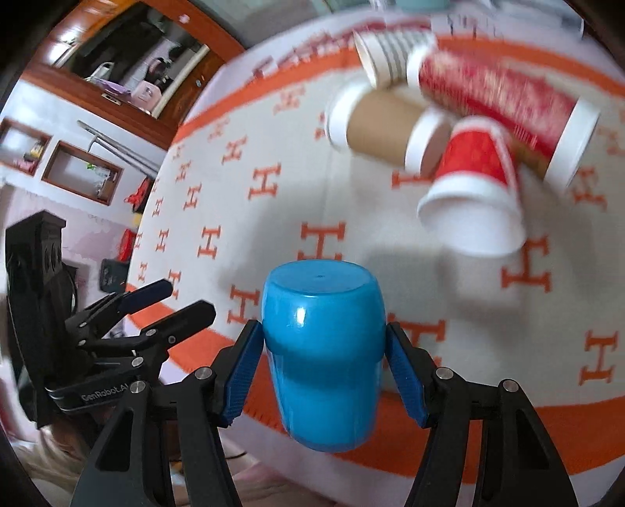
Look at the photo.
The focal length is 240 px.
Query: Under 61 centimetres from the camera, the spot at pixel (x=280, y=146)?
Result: Yes.
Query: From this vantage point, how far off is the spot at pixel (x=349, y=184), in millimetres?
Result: The spot at pixel (x=349, y=184) sits about 218 millimetres away.
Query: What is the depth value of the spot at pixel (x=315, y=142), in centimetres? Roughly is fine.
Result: It's 25 centimetres away.
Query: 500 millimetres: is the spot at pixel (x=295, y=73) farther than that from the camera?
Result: No.
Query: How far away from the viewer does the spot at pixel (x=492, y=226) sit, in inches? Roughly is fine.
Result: 5 inches, roughly.
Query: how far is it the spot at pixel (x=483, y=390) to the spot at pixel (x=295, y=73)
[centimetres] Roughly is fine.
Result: Around 47 centimetres.
